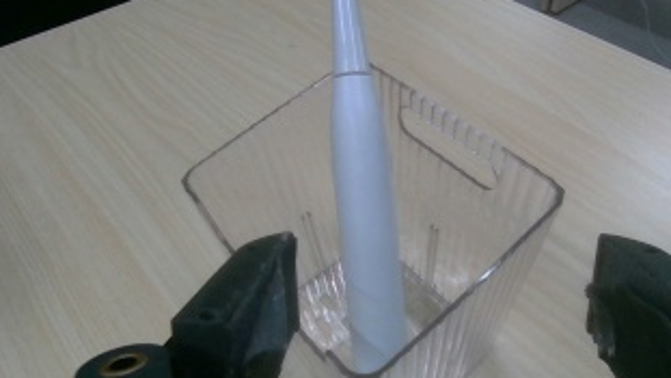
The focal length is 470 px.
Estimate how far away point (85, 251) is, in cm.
28.5
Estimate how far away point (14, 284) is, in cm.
27.2
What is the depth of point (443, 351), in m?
0.159
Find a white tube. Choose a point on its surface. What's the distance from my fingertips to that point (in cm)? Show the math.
Where the fingertips would meet: at (437, 258), depth ≈ 11.2 cm
White tube: at (361, 160), depth ≈ 18.4 cm
Forward = object depth − fingertip depth = 18.4 − 11.2 = 7.2 cm
Right of the fingertips ≈ -2.4 cm
Down from the fingertips ≈ -3.4 cm
Total distance = √(forward² + right² + down²) = √(7.2² + (-2.4)² + (-3.4)²) = 8.3 cm
